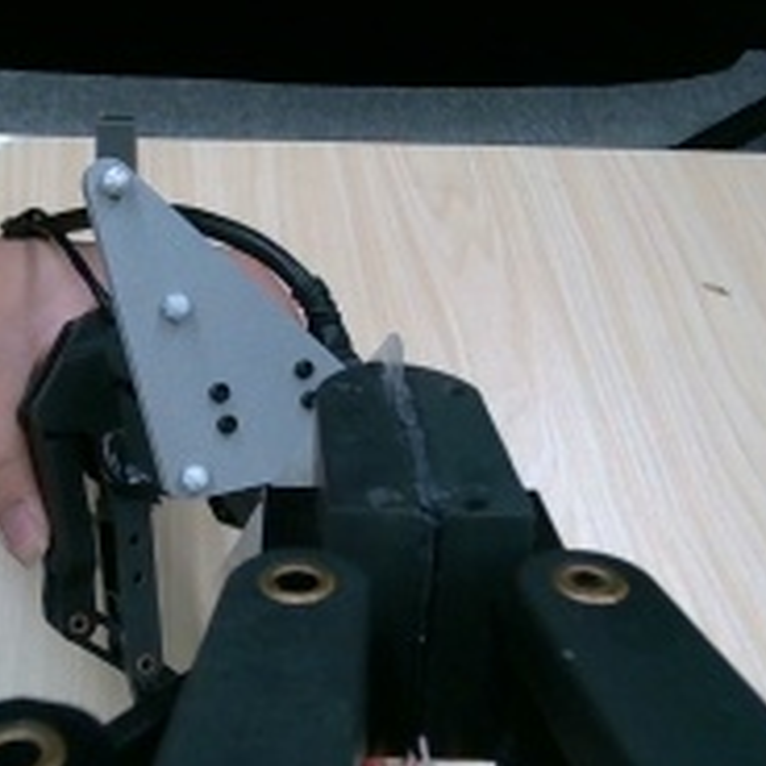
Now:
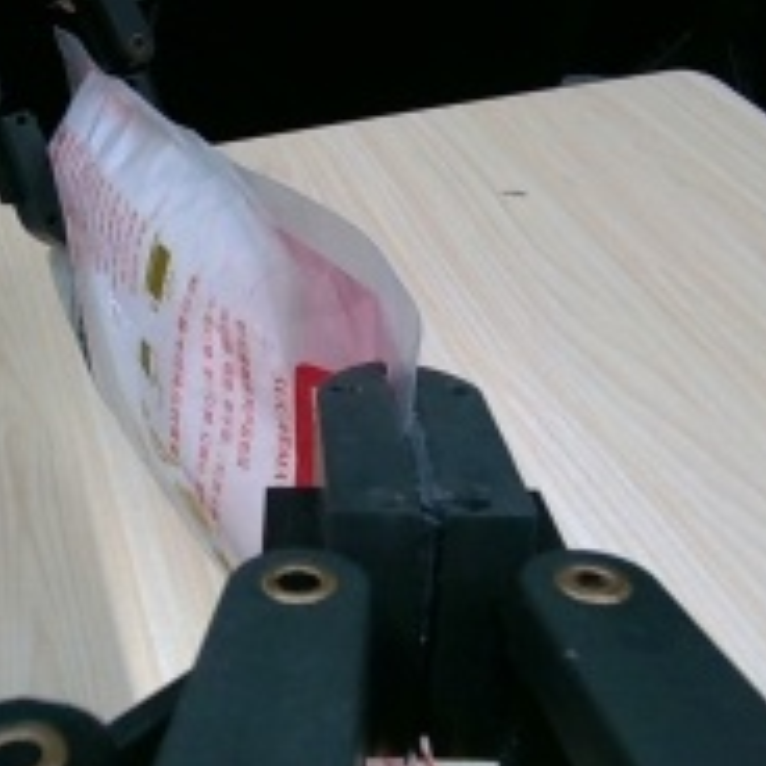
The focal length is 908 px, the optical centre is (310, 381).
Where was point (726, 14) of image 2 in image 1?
out of view
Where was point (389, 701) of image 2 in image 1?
on the gripper
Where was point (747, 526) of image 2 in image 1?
out of view
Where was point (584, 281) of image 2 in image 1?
out of view
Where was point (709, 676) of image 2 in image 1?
on the gripper
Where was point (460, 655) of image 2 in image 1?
on the gripper
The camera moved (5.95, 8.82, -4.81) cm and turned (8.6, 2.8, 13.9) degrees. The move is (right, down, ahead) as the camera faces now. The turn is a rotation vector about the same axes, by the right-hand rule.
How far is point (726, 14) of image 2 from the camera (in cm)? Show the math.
Same point in image 1: out of view, so can't triangulate
Depth ≈ 138.6 cm
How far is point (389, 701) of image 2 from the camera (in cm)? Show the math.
Same point in image 1: it moves with the camera, so can't triangulate
Depth ≈ 8.4 cm
